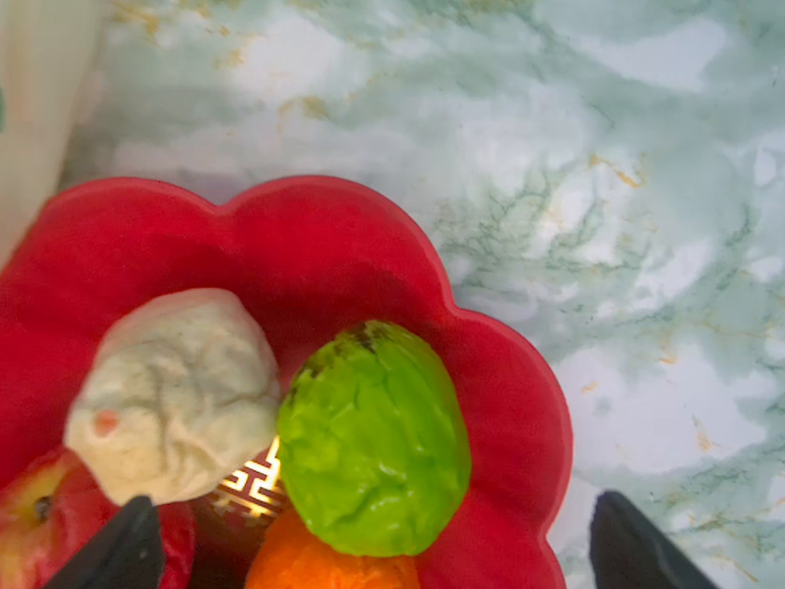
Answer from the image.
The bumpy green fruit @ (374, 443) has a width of 6.0 centimetres.
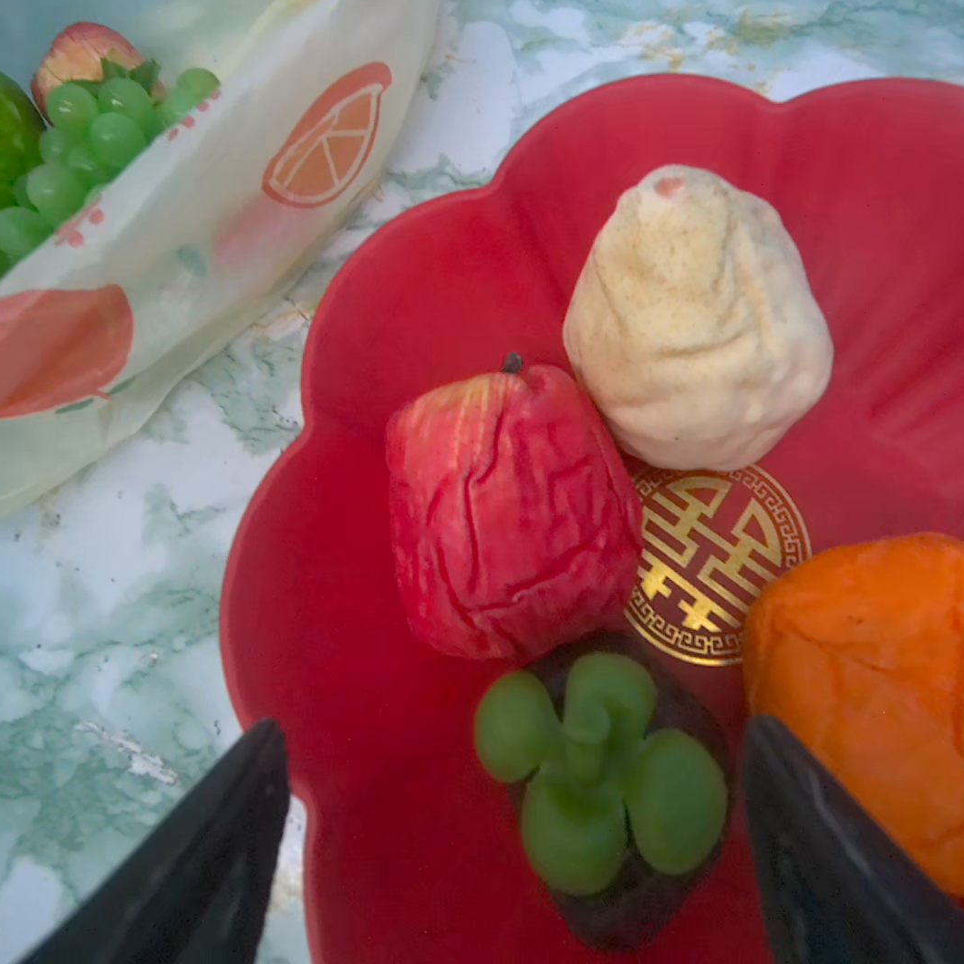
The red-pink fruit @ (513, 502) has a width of 6.1 centimetres.
